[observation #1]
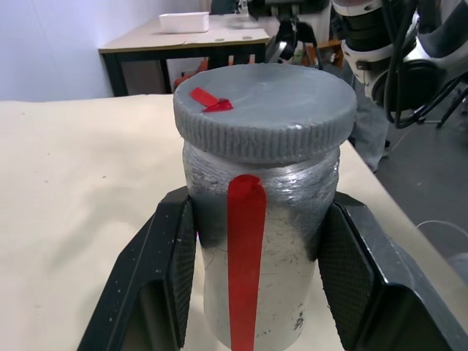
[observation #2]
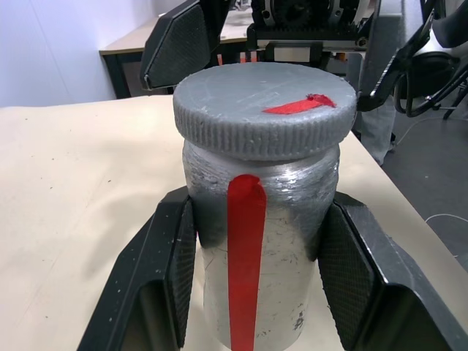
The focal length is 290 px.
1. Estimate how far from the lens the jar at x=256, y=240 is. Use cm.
About 7.5 centimeters.
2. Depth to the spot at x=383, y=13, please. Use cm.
That's 9.5 centimeters.
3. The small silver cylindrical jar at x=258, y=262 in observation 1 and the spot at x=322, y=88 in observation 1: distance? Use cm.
Around 5.1 centimeters.
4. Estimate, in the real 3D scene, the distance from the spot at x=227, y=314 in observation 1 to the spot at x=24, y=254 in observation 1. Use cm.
They're about 30.5 centimeters apart.
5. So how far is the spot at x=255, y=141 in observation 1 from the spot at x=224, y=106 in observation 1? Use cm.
Looks like 1.3 centimeters.
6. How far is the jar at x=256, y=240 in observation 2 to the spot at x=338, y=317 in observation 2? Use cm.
Straight line: 2.9 centimeters.
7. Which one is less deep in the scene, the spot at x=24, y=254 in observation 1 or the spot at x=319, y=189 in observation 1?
The spot at x=319, y=189 in observation 1 is nearer.
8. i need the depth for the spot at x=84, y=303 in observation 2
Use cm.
25.1 centimeters.
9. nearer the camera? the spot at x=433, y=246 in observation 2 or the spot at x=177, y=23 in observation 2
The spot at x=177, y=23 in observation 2 is closer to the camera.
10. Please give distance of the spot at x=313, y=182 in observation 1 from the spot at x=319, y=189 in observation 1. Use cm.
About 0.3 centimeters, straight-line.
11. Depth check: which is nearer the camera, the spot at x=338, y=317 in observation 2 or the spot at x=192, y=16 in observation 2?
The spot at x=338, y=317 in observation 2, it seems.
